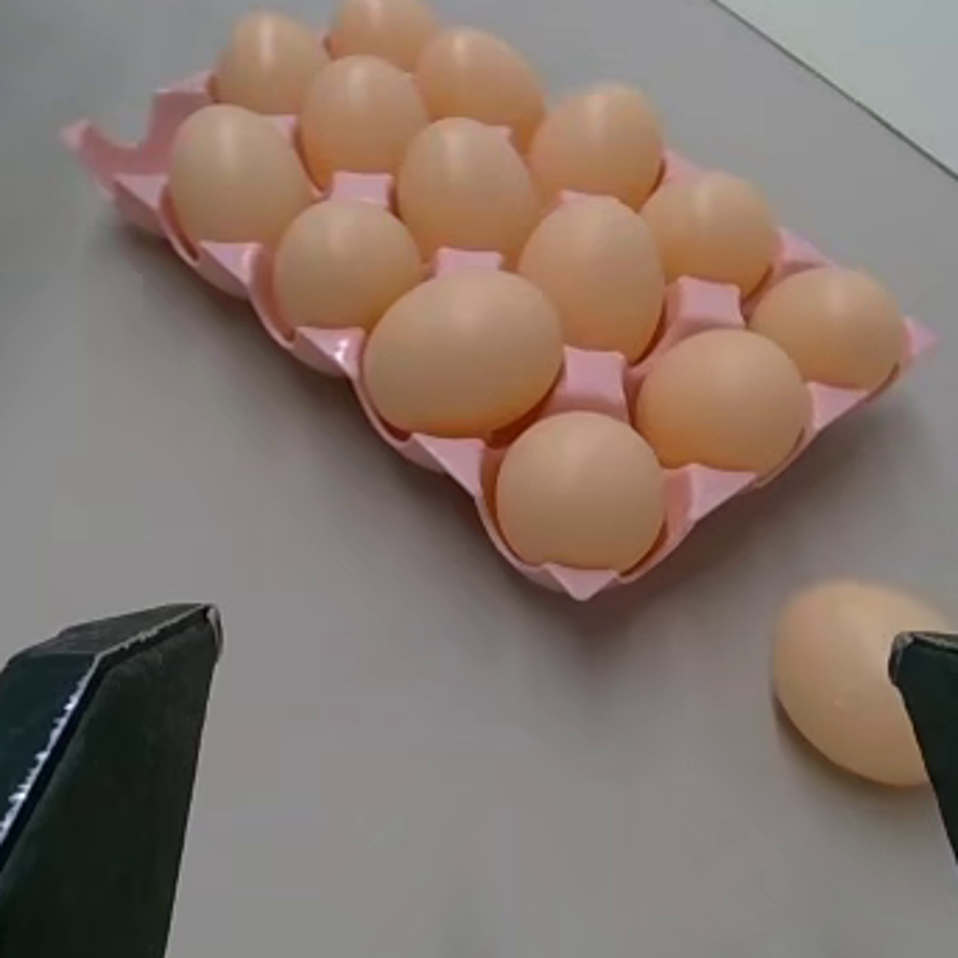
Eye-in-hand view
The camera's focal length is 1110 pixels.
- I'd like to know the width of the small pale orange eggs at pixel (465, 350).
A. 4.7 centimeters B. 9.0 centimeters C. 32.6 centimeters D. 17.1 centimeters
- A
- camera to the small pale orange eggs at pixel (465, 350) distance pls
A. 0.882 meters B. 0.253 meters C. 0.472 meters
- B
